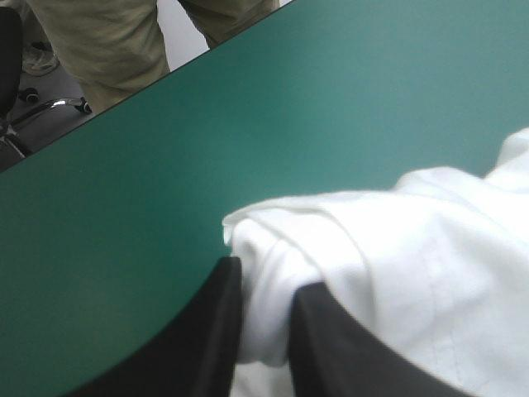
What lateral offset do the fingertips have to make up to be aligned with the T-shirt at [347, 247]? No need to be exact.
Right by 2 cm.
